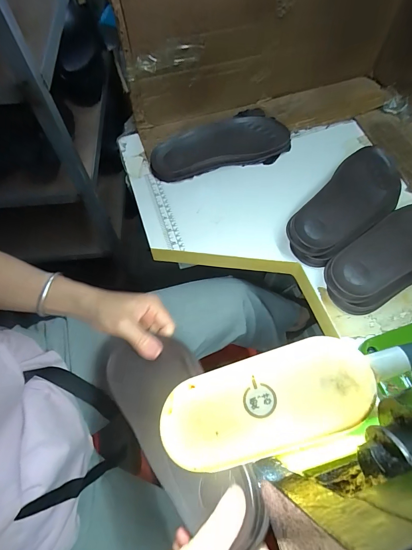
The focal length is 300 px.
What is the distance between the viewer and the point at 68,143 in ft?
1.817

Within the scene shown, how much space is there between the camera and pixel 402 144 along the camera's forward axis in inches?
21.71

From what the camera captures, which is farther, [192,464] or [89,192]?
[89,192]

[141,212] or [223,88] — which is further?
[223,88]

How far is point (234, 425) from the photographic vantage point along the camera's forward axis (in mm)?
109

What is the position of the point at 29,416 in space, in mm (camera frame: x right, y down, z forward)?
(-219, 175, 372)

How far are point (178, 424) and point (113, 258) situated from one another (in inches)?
32.38

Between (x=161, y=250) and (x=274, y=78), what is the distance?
0.410 metres

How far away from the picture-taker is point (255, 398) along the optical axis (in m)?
0.112

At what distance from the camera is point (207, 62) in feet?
1.701

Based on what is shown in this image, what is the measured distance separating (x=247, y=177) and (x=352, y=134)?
0.729 ft

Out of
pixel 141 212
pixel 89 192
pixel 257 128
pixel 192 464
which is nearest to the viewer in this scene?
pixel 192 464

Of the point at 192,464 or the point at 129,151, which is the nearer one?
the point at 192,464

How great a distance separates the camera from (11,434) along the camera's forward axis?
1.041 feet

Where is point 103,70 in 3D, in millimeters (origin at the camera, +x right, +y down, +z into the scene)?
(-273, -539, 821)

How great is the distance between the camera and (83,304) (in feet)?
1.224

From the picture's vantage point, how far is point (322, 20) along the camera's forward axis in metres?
0.544

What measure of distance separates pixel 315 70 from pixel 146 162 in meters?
0.379

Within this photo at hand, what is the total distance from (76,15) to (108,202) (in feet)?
1.568

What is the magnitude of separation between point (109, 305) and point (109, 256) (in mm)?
537

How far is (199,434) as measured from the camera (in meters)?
0.112

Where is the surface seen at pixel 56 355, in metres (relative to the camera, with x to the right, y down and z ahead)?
(-0.223, 0.120, 0.448)

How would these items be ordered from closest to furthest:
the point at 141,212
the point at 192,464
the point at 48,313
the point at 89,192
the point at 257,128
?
the point at 192,464
the point at 48,313
the point at 141,212
the point at 257,128
the point at 89,192
